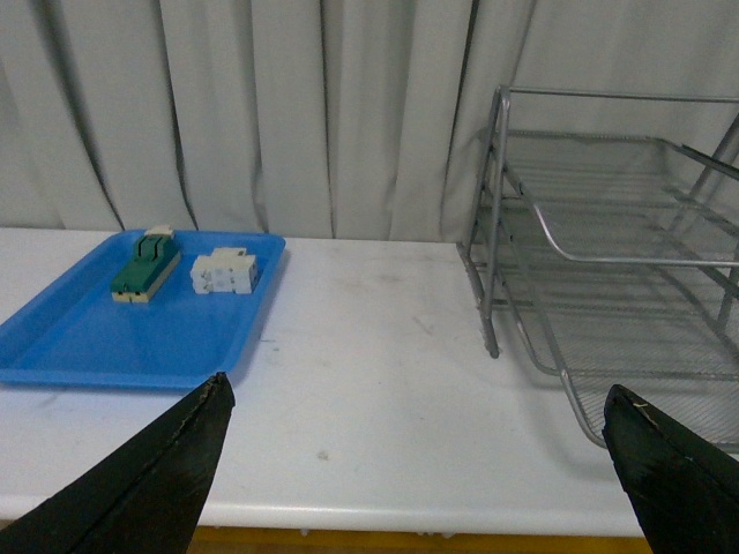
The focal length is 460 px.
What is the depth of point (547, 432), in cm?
42.5
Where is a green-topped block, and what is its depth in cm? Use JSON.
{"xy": [144, 266], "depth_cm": 61.4}
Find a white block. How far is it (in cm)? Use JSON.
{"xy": [224, 271], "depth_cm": 59.5}
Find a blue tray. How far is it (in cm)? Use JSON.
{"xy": [69, 346], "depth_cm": 51.0}
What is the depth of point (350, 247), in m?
0.74
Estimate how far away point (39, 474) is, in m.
0.37
